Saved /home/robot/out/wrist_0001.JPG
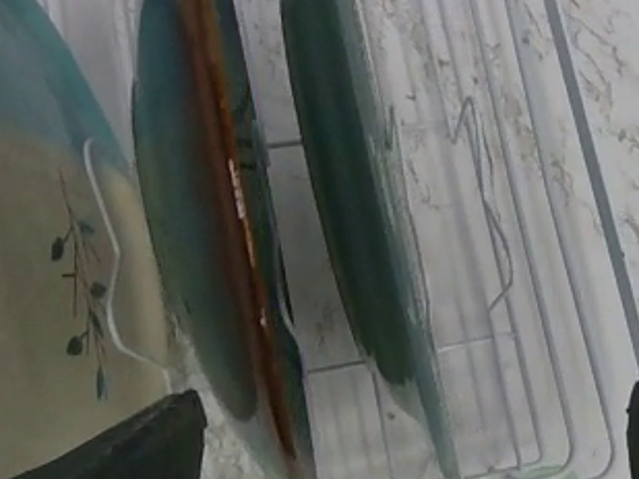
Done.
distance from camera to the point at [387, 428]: 15.1 inches
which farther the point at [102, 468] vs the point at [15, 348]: the point at [15, 348]
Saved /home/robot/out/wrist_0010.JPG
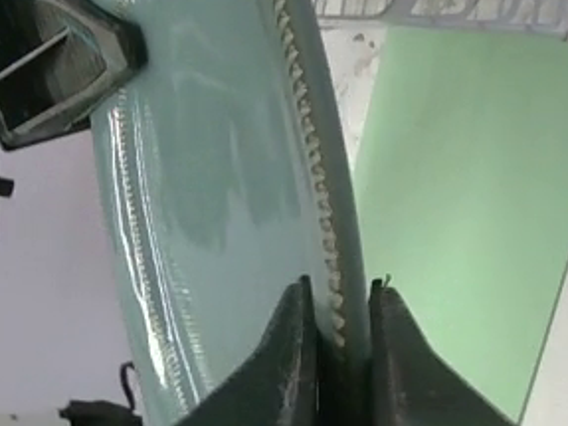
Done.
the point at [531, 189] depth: 15.0 inches
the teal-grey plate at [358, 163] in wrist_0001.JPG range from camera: 7.6 inches
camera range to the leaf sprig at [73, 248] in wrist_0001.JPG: 13.0 inches
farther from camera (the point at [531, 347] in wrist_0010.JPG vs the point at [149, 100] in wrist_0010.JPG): the point at [531, 347] in wrist_0010.JPG
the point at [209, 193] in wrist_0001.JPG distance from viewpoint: 7.3 inches
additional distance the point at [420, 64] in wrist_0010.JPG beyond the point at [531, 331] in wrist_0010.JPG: 4.4 inches
